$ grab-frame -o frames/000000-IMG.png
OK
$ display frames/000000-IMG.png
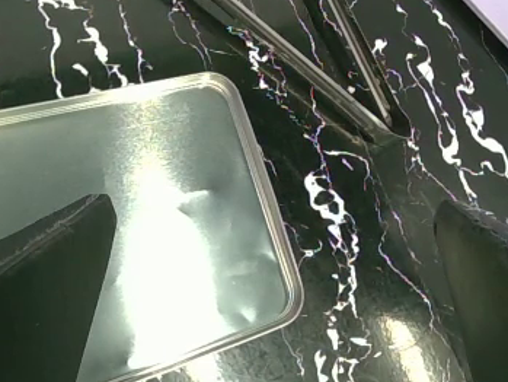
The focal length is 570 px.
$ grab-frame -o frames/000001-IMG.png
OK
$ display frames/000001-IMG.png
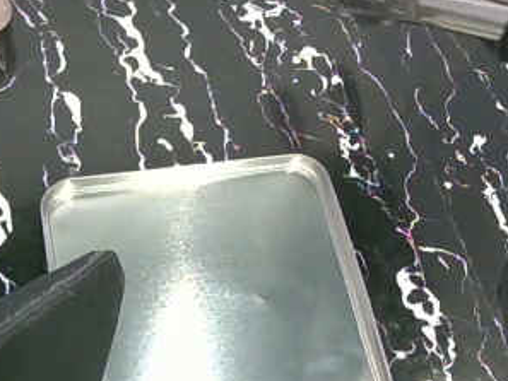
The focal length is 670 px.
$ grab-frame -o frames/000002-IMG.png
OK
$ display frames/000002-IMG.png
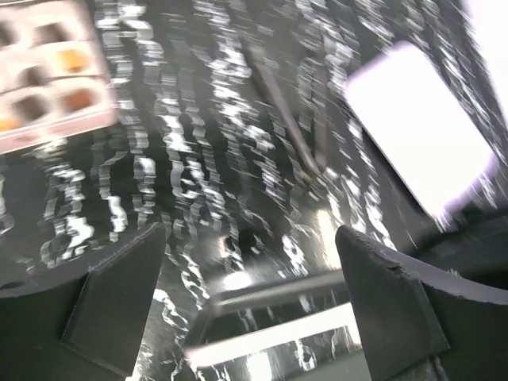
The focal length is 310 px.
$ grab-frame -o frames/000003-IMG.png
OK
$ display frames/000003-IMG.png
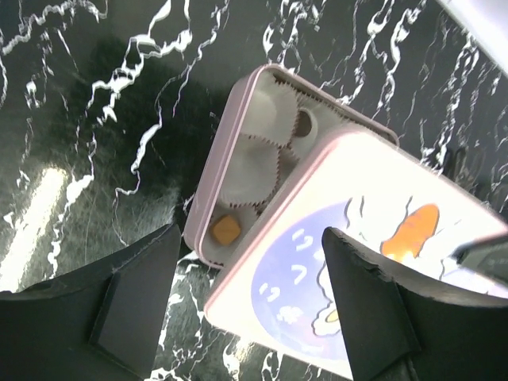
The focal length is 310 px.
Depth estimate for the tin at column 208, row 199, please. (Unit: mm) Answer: 252 mm
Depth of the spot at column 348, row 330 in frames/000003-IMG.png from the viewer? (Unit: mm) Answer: 110 mm
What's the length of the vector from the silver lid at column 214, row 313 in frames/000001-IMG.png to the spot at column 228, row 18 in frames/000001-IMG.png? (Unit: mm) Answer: 234 mm
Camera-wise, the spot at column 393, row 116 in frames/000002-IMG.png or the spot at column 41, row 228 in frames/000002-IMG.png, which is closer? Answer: the spot at column 41, row 228 in frames/000002-IMG.png
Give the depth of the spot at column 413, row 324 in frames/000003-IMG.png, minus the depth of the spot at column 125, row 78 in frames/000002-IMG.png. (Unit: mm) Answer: -415 mm
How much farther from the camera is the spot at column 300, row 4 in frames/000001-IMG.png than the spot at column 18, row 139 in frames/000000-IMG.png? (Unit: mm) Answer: 168 mm
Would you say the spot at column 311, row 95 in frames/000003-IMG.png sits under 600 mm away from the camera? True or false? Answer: true
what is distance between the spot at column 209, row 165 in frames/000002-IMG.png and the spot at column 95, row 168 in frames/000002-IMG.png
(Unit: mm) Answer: 166 mm
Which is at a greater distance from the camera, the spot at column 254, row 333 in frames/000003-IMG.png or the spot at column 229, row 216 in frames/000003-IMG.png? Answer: the spot at column 229, row 216 in frames/000003-IMG.png
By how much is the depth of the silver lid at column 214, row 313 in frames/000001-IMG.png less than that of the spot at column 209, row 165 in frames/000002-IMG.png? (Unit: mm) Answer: 85 mm
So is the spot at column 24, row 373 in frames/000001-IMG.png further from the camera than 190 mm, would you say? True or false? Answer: false
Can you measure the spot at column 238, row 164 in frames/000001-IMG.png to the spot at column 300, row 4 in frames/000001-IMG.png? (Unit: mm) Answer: 168 mm
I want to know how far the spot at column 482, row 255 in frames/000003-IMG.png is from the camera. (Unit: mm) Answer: 200 mm
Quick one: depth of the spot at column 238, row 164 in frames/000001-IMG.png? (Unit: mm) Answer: 450 mm
